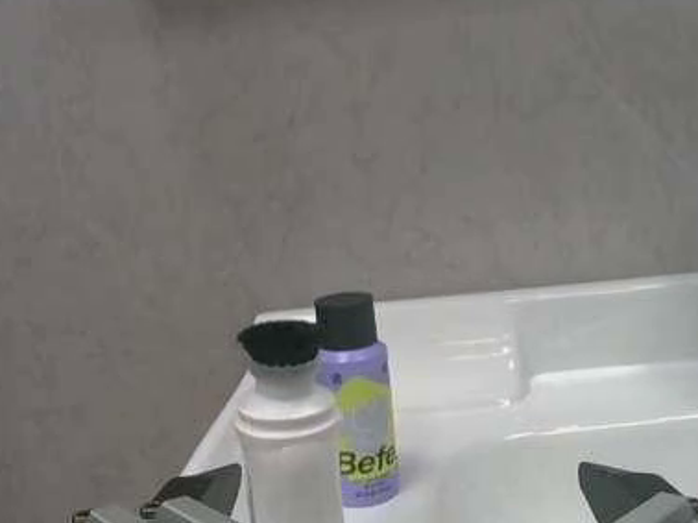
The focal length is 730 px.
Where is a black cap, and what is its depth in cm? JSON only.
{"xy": [279, 344], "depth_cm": 26.5}
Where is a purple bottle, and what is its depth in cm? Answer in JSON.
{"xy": [357, 401], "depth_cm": 41.1}
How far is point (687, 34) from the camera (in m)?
0.56
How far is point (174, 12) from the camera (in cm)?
57.3
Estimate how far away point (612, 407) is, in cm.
53.8
